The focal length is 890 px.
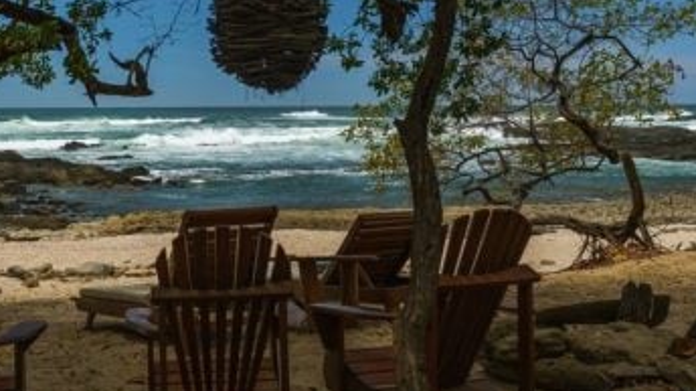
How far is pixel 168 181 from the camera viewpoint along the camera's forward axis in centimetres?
2829

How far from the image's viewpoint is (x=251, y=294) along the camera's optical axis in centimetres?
385

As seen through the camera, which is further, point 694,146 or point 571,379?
point 694,146

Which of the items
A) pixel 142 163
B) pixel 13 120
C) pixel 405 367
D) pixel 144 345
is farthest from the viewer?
pixel 13 120

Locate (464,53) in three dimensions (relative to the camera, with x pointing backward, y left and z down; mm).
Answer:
(-5436, -684, -854)

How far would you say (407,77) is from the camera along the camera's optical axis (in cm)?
612

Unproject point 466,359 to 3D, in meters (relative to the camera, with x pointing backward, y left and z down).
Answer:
(-4.39, -0.54, 0.77)

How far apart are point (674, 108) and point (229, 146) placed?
29.8 meters

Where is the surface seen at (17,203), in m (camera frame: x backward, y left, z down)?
(-22.35, 8.66, 0.24)

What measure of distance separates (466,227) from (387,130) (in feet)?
24.3

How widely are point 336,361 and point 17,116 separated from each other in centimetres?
5602

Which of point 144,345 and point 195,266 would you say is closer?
point 195,266

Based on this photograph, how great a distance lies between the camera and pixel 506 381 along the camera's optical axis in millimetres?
5207

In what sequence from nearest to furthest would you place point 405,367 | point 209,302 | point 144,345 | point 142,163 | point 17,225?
1. point 405,367
2. point 209,302
3. point 144,345
4. point 17,225
5. point 142,163

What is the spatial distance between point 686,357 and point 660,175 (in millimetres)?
27119

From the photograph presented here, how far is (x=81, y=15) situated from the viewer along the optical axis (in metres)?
5.14

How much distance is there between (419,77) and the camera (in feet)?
8.12

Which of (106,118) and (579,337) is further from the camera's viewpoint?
(106,118)

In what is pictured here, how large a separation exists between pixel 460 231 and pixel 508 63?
7.05 meters

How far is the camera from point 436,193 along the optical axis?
241cm

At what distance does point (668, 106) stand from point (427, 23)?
665cm

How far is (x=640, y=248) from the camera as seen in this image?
12.1 m

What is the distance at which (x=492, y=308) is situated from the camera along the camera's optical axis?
14.0 feet
